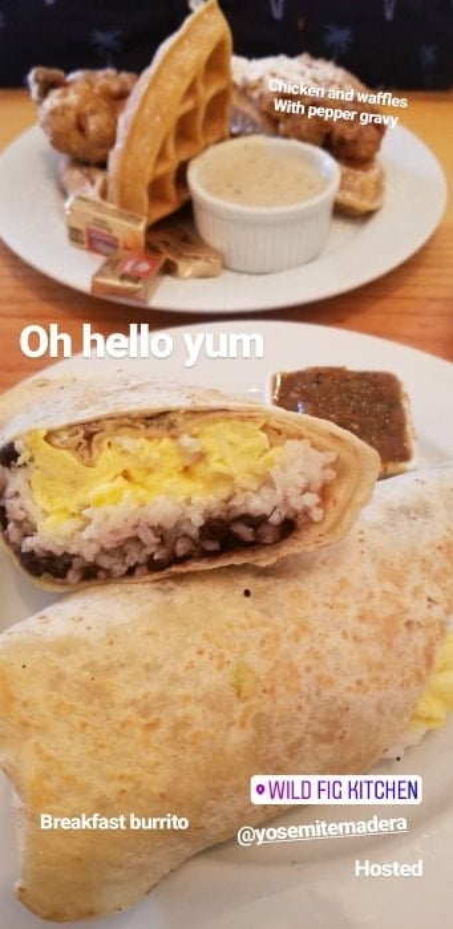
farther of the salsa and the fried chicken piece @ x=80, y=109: the fried chicken piece
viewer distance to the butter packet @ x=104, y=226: 24.1 inches
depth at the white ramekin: 24.2 inches
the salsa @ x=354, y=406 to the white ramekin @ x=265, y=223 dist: 5.1 inches
